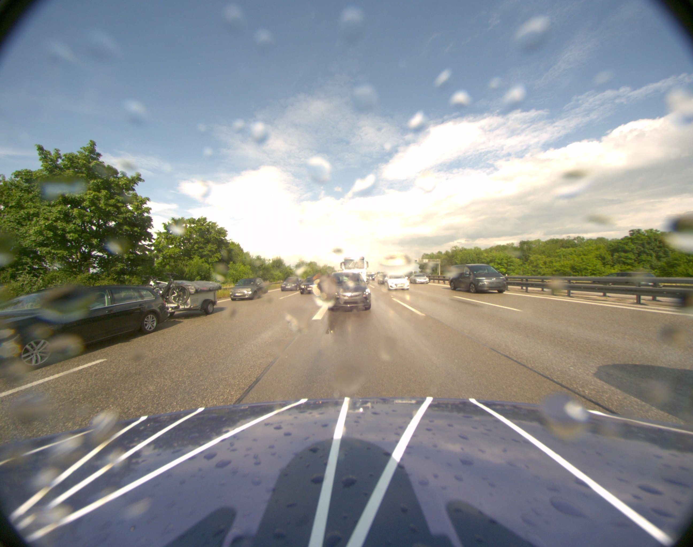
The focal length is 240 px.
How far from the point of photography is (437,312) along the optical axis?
9500 millimetres

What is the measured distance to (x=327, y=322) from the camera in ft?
27.5

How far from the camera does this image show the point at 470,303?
11.7 m

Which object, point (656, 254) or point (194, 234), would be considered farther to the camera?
point (656, 254)

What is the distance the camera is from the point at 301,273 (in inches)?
2829

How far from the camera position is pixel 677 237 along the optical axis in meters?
50.4

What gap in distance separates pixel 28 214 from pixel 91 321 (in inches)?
546

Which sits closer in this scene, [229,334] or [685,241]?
[229,334]

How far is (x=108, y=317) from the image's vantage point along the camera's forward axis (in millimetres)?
5590

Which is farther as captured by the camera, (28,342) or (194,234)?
(194,234)

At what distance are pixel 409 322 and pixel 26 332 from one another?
849 cm

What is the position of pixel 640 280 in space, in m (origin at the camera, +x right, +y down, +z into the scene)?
(13.06, 0.19, 10.85)

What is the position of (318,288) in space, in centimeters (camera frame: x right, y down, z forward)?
(-231, 98, 1944)

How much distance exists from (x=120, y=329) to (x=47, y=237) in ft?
32.2

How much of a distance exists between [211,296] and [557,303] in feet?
50.0

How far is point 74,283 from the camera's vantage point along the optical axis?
11644 millimetres

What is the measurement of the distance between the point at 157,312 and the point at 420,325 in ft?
26.1

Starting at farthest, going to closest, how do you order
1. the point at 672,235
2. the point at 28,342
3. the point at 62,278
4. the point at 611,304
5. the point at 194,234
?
the point at 672,235 → the point at 194,234 → the point at 62,278 → the point at 611,304 → the point at 28,342

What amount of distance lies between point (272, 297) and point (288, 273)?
104 ft

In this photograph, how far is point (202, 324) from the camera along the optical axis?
8881mm

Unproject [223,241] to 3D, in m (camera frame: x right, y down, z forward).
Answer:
(-17.41, -4.91, 33.93)

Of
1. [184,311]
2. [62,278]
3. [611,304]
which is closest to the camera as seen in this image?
[184,311]

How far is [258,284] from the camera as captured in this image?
55.9 ft
